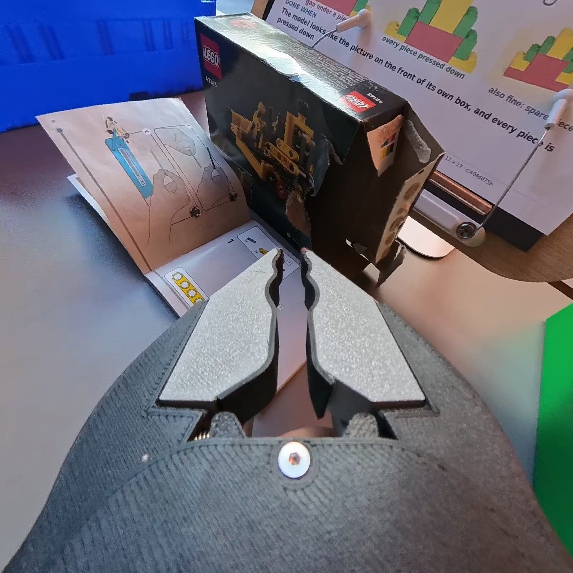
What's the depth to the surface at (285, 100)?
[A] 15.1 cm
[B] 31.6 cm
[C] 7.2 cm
A

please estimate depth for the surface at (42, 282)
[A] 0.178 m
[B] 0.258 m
A

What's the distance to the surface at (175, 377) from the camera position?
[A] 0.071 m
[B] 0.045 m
A

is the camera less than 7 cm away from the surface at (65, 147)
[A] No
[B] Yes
A

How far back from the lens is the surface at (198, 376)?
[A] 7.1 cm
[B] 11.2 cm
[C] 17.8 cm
A

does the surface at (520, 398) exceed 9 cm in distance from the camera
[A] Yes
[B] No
A

